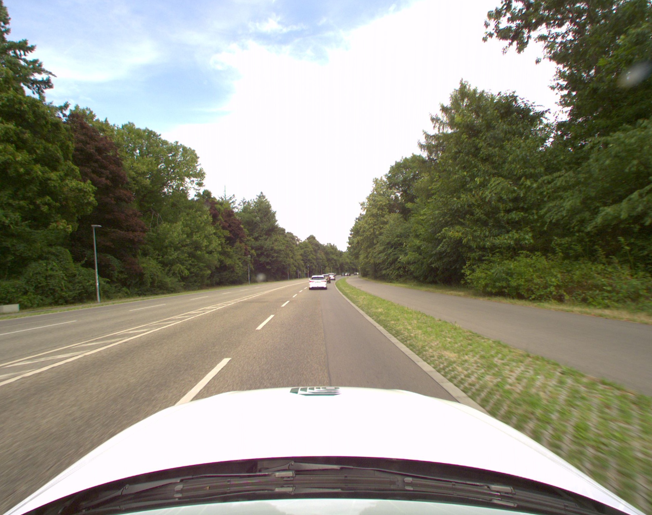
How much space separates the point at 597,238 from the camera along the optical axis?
13.3m

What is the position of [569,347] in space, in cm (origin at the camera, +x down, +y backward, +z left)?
(161, -563, -436)

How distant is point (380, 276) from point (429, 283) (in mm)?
26593

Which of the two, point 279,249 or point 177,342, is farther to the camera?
point 279,249

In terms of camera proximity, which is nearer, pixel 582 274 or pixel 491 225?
pixel 582 274

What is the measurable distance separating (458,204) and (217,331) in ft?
46.8

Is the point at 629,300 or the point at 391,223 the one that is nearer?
the point at 629,300

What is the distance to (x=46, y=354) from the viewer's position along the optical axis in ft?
18.6

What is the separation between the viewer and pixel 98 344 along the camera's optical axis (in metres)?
6.48

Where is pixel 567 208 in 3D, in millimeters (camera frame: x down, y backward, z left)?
(-1672, -11242, -8479)

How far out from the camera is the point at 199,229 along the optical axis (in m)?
37.2

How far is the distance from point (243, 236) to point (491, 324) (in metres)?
54.1

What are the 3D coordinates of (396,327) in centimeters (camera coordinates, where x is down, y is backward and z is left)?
(189, -823, -187)

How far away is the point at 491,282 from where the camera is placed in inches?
564

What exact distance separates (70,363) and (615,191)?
645 inches

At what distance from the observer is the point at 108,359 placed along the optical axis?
211 inches

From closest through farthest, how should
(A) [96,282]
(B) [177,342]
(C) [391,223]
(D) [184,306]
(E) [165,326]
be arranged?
(B) [177,342] < (E) [165,326] < (D) [184,306] < (A) [96,282] < (C) [391,223]

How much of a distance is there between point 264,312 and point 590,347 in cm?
972

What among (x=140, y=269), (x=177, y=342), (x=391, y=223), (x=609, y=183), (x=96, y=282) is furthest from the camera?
(x=391, y=223)

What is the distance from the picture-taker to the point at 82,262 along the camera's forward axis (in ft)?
78.1

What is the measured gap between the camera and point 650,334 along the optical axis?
20.4 ft

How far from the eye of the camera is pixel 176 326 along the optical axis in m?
8.87

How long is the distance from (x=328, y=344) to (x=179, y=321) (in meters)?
6.08
